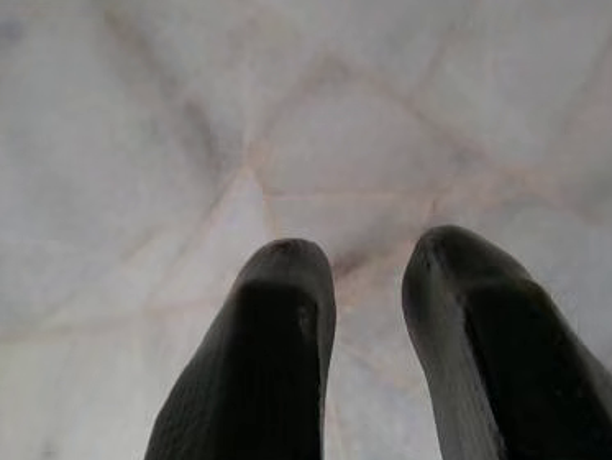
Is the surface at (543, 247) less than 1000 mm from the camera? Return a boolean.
true
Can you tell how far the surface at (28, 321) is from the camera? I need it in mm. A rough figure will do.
It's 708 mm away.
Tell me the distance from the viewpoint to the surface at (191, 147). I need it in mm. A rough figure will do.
That's 697 mm.
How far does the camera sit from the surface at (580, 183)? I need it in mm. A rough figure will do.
The surface at (580, 183) sits about 633 mm away.
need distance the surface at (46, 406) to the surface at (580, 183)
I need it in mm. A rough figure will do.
About 583 mm, straight-line.
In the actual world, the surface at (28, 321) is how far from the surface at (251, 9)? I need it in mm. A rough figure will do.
That's roughly 406 mm.
